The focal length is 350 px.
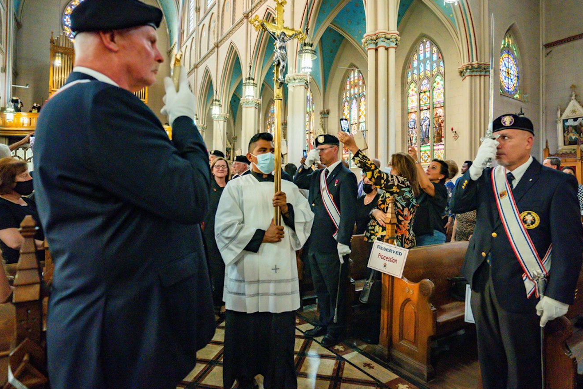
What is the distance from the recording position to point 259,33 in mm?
12410

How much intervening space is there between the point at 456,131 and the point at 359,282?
8.24 metres

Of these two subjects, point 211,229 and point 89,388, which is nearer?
point 89,388

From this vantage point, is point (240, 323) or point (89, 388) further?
point (240, 323)

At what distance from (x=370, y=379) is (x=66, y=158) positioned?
2.57 m

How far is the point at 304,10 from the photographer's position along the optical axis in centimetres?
995

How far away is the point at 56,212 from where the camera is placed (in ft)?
2.86

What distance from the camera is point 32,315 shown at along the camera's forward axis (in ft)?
3.52

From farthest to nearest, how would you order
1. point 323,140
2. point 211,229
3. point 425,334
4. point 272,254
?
point 211,229
point 323,140
point 425,334
point 272,254

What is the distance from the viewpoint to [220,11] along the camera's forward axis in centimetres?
1657

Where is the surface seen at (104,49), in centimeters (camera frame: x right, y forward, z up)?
(-50, 96, 39)

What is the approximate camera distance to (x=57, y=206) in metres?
0.87

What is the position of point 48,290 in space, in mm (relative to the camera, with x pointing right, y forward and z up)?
(-794, 1195, -311)

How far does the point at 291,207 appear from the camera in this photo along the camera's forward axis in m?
2.32

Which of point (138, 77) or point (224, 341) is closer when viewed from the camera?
point (138, 77)

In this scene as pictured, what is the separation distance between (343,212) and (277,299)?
1193mm

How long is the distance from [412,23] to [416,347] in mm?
12245

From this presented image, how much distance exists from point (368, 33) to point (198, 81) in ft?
45.0

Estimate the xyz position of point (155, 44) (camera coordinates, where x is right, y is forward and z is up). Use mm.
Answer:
(-397, 1036, 440)

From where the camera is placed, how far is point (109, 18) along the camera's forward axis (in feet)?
2.99

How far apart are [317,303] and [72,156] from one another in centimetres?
301

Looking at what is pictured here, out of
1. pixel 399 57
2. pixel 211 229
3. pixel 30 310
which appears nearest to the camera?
pixel 30 310

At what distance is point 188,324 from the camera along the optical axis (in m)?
1.01
